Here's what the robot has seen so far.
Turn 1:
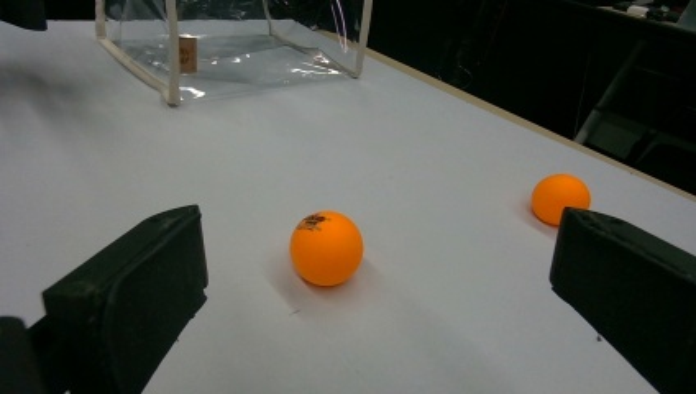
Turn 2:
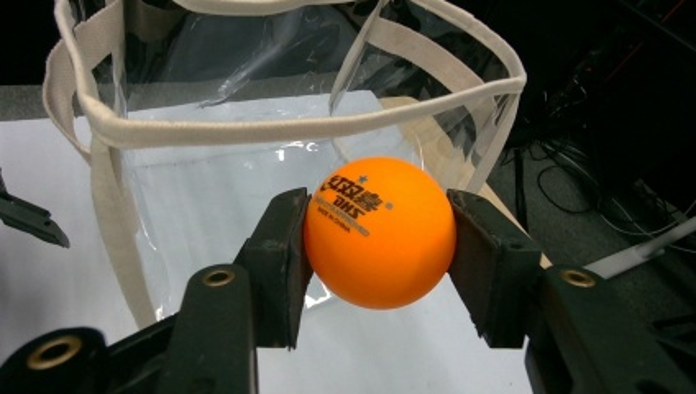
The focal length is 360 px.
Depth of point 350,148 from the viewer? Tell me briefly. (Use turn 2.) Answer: Close to 45.1 cm.
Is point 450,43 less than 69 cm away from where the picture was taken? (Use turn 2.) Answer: yes
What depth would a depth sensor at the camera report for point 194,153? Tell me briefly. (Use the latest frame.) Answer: 38.8 cm.
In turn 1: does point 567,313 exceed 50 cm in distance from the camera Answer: no
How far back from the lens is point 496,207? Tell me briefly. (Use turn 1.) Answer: Maybe 28.8 cm.
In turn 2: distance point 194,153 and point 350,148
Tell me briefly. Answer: Roughly 18.2 cm.
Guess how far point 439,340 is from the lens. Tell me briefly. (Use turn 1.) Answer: Maybe 18.4 cm.
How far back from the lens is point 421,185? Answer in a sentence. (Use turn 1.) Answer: Point 421,185 sits about 29.7 cm away.
